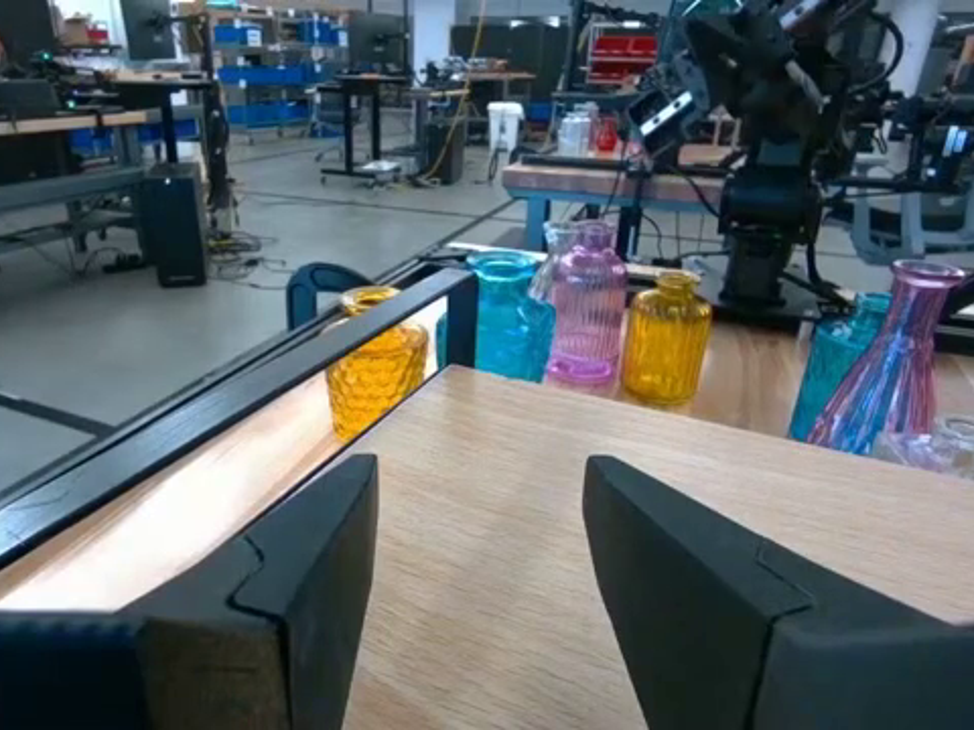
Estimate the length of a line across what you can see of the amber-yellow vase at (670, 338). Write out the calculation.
True span ≈ 5.9 cm
Endpoints: (628, 332), (704, 343)
Span in the image = sqrt((704 - 628)^2 + (343 - 332)^2) = 77 px
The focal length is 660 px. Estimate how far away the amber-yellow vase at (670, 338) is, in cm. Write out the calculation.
Depth = focal length * true span / span in the image = 660 * 5.9 / 77 = 50.6 cm
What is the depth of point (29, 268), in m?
3.73
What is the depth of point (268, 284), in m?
3.61
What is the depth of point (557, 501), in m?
0.15
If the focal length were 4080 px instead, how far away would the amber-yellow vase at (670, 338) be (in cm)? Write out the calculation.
Depth = focal length * true span / span in the image = 4080 * 5.9 / 77 = 312.6 cm
